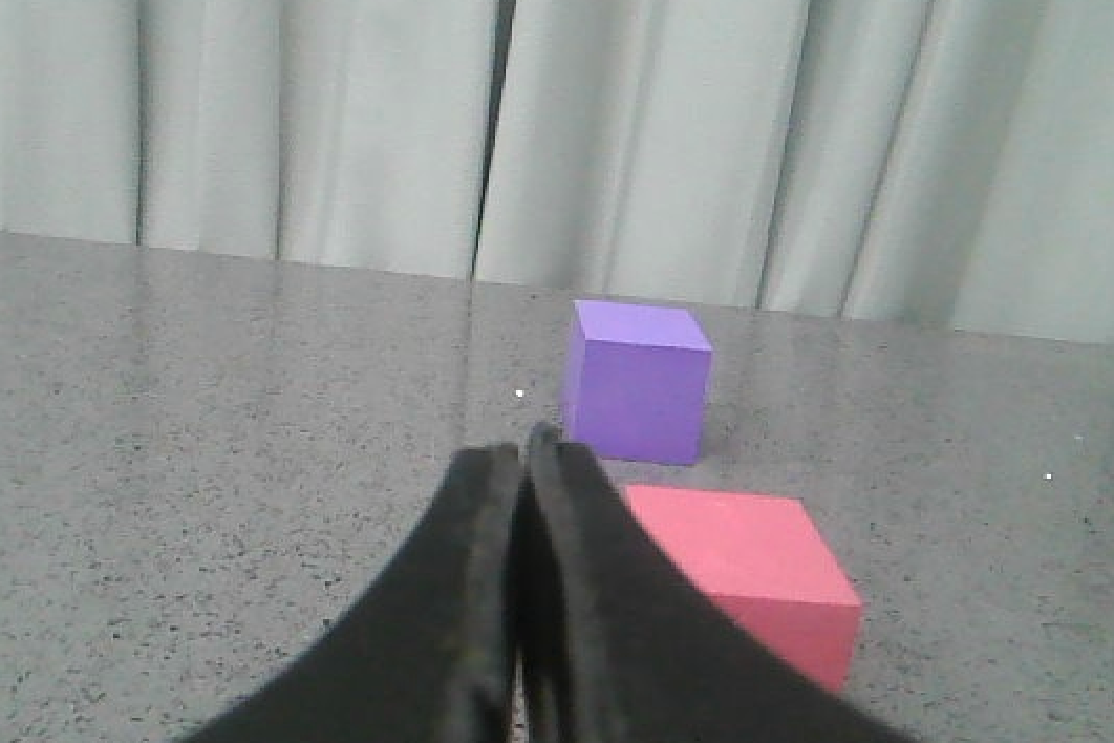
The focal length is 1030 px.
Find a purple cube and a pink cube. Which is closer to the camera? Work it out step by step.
Purple cube: at (636, 368), depth ≈ 48.5 cm
Pink cube: at (754, 553), depth ≈ 31.1 cm
Depths: 31.1 < 48.5
Closer: pink cube
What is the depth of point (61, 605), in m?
0.347
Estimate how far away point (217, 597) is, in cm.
36.0
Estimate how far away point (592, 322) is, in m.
0.502
